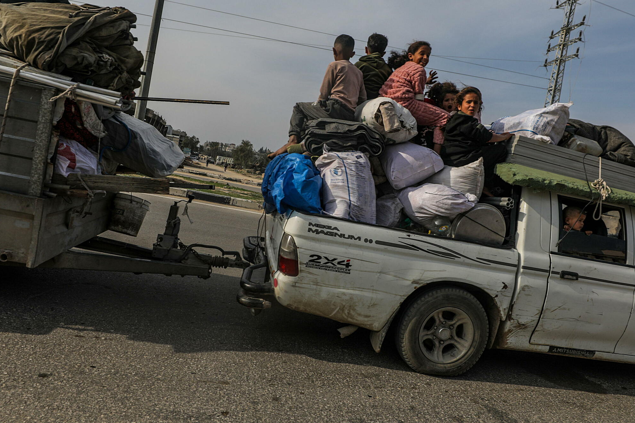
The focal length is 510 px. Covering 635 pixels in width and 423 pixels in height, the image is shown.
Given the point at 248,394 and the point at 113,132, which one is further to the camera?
the point at 113,132

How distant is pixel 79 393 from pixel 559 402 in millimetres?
3653

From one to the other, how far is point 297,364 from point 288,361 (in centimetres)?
8

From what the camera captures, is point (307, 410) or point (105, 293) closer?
point (307, 410)

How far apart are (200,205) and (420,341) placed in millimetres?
11160

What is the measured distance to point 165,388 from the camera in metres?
3.35

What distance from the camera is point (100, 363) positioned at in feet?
11.7

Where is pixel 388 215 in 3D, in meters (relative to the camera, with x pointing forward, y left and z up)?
(4.46, -0.62, -0.03)

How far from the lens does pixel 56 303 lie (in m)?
4.61

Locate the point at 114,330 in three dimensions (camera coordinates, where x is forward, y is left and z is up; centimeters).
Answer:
(419, 167, -98)

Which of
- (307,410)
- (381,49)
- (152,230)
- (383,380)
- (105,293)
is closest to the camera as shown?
(307,410)

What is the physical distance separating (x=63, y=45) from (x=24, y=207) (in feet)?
4.21

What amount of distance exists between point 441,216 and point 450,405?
58.0 inches

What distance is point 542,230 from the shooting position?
14.3 feet

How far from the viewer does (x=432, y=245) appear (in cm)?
412

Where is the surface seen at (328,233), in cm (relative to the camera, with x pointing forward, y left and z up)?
(393, -8, -17)

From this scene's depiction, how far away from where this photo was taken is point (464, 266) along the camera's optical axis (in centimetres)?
417

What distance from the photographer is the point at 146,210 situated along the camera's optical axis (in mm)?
5263

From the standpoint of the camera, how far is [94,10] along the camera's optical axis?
168 inches

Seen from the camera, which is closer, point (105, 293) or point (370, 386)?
point (370, 386)

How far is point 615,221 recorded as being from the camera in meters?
4.55

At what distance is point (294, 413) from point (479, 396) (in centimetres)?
164

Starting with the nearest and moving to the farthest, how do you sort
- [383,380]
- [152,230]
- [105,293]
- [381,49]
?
[383,380]
[105,293]
[381,49]
[152,230]
